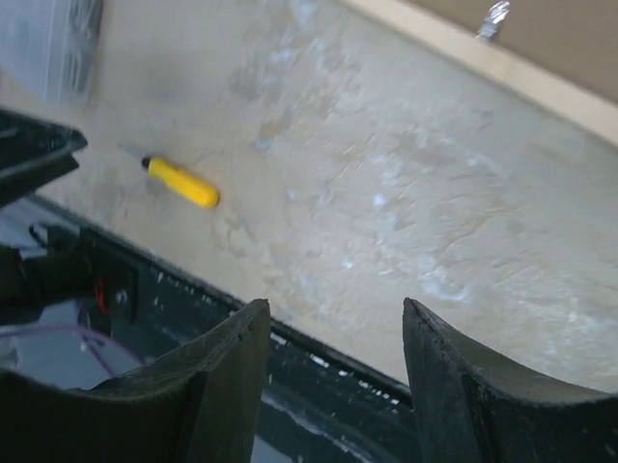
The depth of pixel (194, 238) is 41 cm.
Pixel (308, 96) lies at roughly 30 cm from the camera.
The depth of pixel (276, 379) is 38 cm.
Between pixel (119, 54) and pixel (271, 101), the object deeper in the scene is pixel (119, 54).
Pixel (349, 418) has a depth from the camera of 33 cm.
